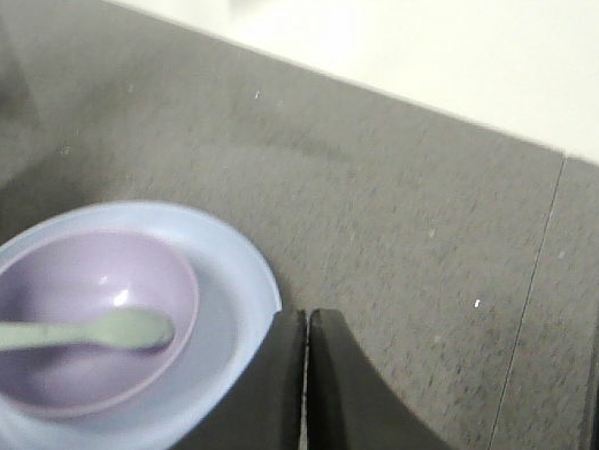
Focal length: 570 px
### Camera-to-point at <54, 53> range?
The depth is 65.4 cm.

### Need depth of the point at <492, 335> from the camera.
The point at <492, 335> sits about 42.3 cm away.

### Need depth of the point at <324, 47> from the camera.
Depth: 64.3 cm.

### is the point at <351, 78> further away than 40 cm from cam
yes

### Distance of the point at <474, 444> from the lens?
The camera is 36.4 cm from the point at <474, 444>.

